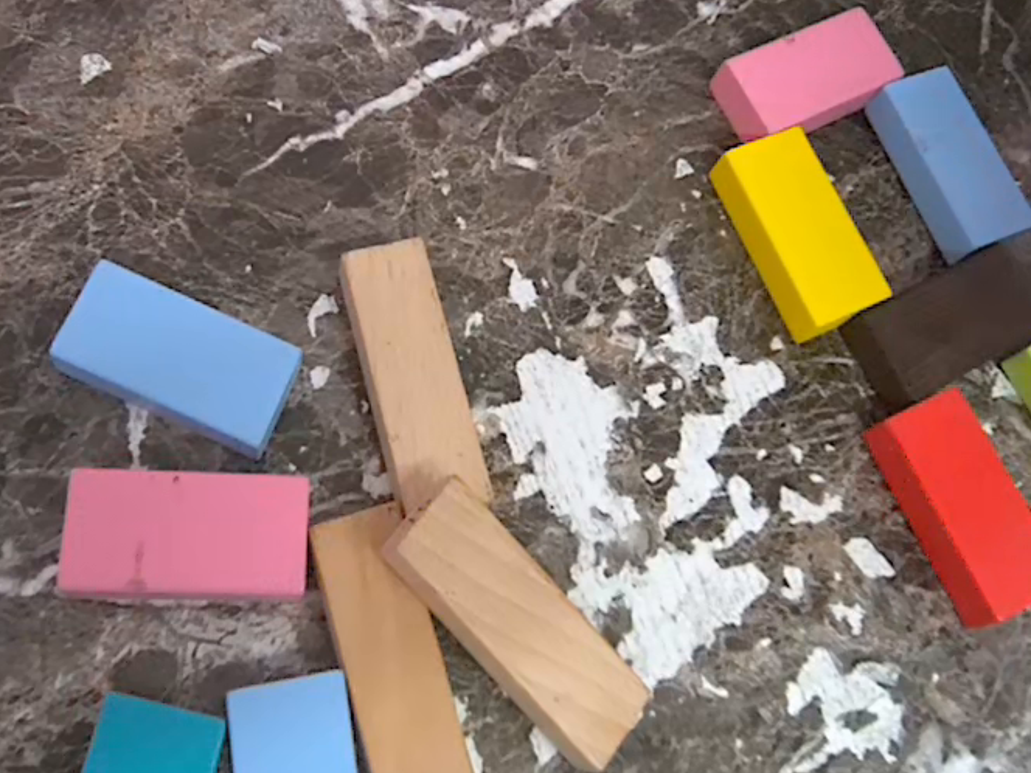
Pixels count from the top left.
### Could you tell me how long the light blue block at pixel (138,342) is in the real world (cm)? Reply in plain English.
It measures roughly 6.1 cm.

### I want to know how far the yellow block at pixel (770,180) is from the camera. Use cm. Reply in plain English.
The camera is 33.1 cm from the yellow block at pixel (770,180).

